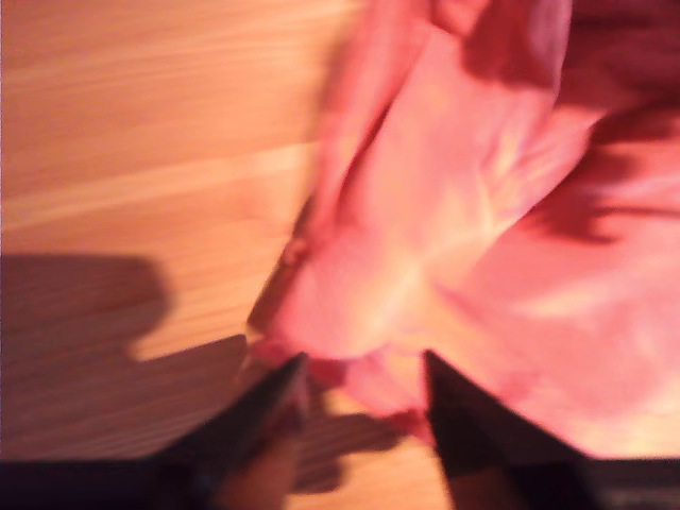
Depth of the point at 634,188 from the viewer? No need to be exact.
~0.21 m

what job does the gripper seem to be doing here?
Picking up or folding fabric

Is the cloth at pixel 478,235 more than 0.08 m from where the picture was taken? Answer yes or no.
yes

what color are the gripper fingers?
The gripper fingers are black.

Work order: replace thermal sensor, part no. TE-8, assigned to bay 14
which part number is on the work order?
TE-8

How much distance separates the camera from the point at 550,208? No need to be exact.
~0.20 m

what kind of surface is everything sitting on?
It looks like a light wooden surface with visible grain.

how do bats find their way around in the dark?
Most bats use echolocation, making calls and listening for the echoes.

What's the length of the vector from the point at 109,227 to the cloth at pixel 478,235? No need to be exact.
~0.15 m

